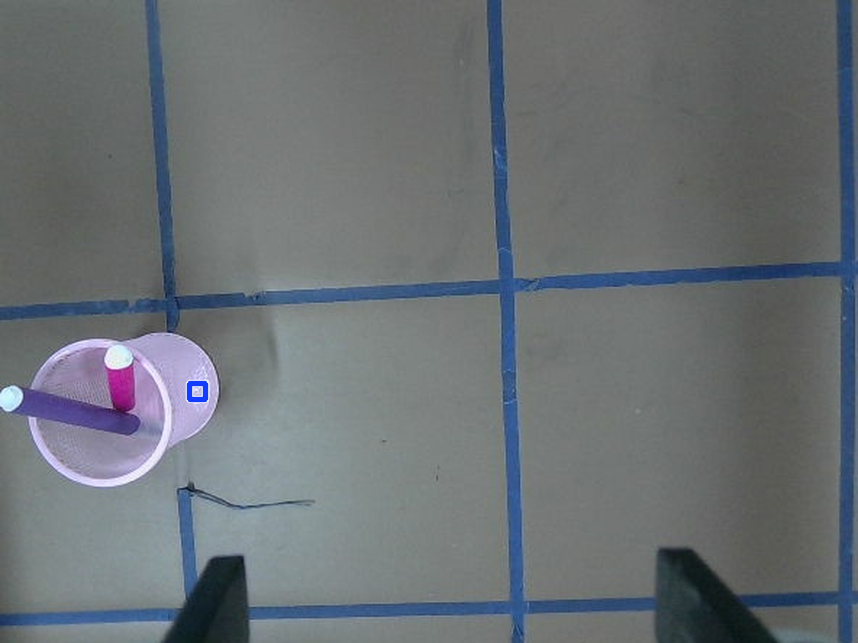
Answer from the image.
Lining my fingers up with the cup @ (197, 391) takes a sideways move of 5.9 inches to the left.
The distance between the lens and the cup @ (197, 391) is 18.2 inches.
